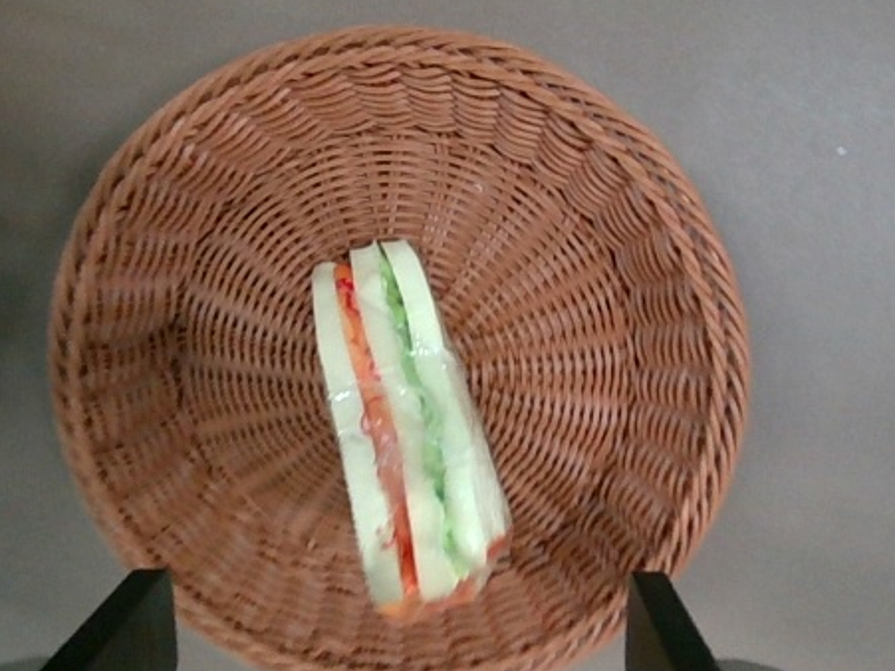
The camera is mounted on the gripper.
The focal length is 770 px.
Question: For the next grasp on the round brown wicker basket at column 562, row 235, shift left or shift right?
Options: right | left
Answer: right

Question: Give the depth of the round brown wicker basket relative to the camera.
Options: 108 cm | 191 cm | 34 cm | 61 cm
Answer: 34 cm

